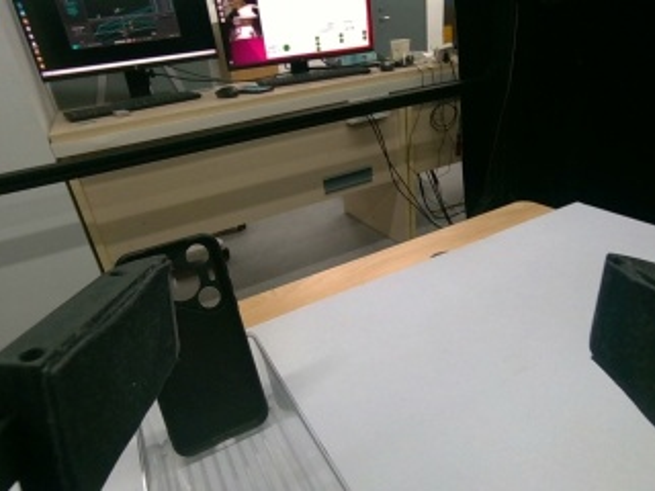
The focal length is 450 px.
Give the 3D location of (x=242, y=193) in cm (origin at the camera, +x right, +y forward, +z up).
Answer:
(-29.3, 154.1, 18.0)

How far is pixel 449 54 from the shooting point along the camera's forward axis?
1722 mm

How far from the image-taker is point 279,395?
1.248 feet

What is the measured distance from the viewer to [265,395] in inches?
14.77

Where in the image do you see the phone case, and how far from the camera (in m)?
(211, 348), 0.357 m

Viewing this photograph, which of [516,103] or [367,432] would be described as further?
[516,103]

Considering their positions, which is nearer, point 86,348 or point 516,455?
point 86,348

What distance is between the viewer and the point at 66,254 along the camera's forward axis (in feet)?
4.365

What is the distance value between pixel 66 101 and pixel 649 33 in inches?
80.62

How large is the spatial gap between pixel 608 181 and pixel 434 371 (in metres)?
1.191

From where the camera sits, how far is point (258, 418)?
372 mm

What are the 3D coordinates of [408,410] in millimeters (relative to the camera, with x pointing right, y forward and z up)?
(68, 372, -138)

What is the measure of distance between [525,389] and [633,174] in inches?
44.67

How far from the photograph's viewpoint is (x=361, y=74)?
166.6 centimetres

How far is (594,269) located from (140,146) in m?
0.997

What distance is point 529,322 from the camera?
1.489ft

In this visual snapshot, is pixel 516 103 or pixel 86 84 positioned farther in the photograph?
pixel 86 84

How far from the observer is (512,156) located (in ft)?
5.026

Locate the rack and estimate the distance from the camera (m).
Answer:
[250, 461], 0.343 m
